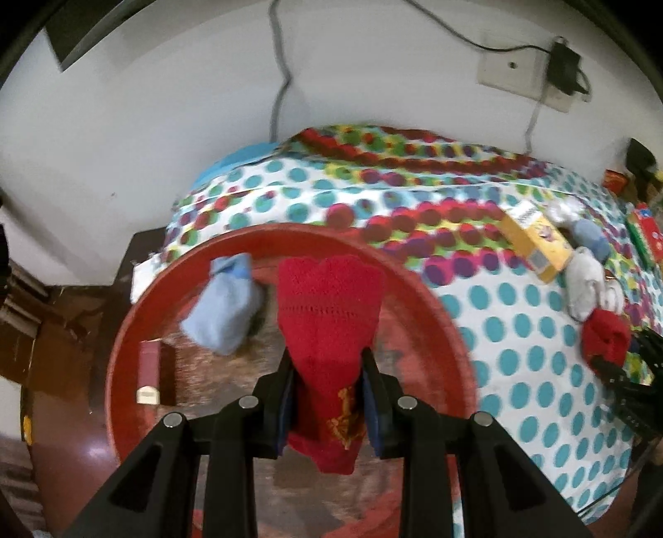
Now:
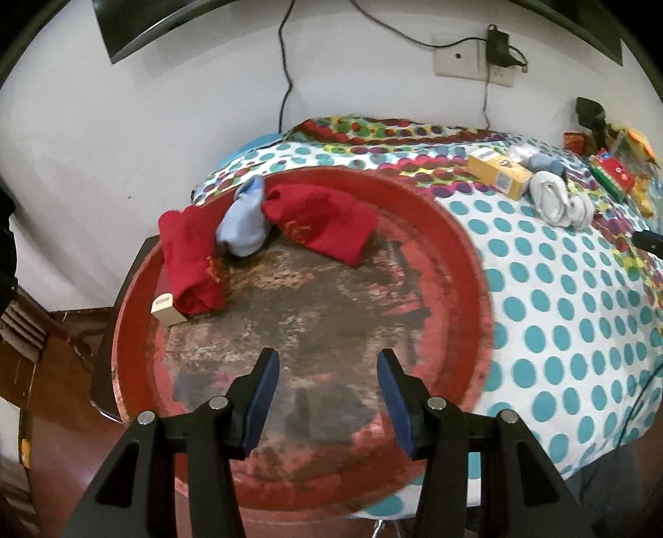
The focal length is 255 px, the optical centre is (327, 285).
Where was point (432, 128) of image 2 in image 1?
[463, 149]
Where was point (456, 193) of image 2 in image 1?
[481, 270]
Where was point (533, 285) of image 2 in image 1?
[529, 411]
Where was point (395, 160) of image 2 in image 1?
[413, 204]
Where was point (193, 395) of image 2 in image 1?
hidden
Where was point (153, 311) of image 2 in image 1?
[139, 402]
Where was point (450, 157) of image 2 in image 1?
[481, 203]
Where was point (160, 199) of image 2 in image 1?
[145, 196]
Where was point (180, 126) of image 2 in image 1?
[156, 125]
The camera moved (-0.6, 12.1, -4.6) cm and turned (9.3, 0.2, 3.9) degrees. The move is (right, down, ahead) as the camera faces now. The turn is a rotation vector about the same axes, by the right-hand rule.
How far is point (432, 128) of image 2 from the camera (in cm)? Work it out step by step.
Same point in image 1: (463, 149)
Lens distortion: too large to triangulate
Depth by eye ≈ 36.5 cm
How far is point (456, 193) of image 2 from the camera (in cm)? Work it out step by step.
Same point in image 1: (481, 270)
Lens distortion: too large to triangulate
Depth by eye ≈ 26.3 cm
